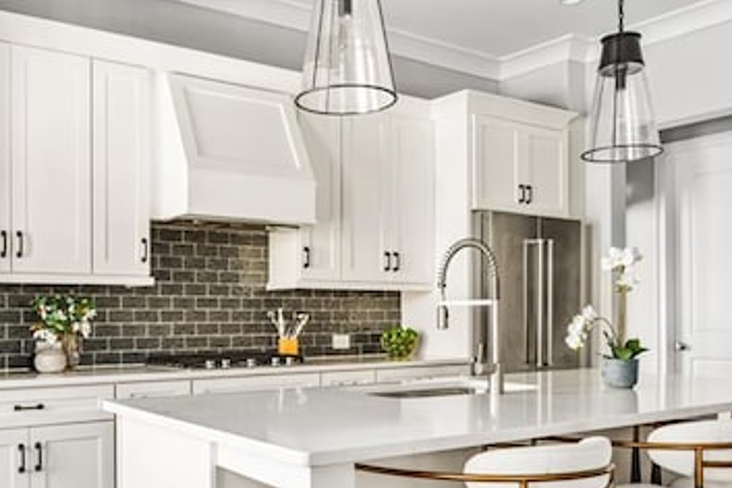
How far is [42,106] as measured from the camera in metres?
3.72

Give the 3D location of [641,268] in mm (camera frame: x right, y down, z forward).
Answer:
(1966, 192, 6113)

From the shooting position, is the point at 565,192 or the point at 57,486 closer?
the point at 57,486

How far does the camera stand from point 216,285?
15.1 ft

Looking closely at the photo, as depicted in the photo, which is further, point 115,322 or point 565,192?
point 565,192

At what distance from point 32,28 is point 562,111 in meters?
3.40

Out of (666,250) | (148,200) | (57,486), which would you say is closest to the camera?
(57,486)

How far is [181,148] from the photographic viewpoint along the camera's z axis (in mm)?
3924

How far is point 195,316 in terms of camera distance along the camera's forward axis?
451 centimetres

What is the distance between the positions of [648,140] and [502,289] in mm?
2117

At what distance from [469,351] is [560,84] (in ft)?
6.53

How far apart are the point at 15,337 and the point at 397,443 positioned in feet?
9.07

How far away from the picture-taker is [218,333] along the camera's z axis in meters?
4.60

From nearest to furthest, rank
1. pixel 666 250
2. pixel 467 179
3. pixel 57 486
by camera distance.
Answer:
pixel 57 486, pixel 467 179, pixel 666 250

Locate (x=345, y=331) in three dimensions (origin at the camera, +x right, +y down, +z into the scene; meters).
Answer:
(-0.14, 0.56, 5.22)

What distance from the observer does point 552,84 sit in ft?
19.1

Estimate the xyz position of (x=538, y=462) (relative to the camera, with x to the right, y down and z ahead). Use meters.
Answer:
(0.36, 0.46, 1.74)

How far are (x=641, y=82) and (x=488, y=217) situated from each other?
2062 millimetres

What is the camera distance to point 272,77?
4494 mm

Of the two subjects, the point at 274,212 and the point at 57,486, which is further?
the point at 274,212

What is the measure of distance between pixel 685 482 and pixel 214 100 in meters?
2.78

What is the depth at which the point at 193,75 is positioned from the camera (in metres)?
4.20

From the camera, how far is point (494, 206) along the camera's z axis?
5.20 meters
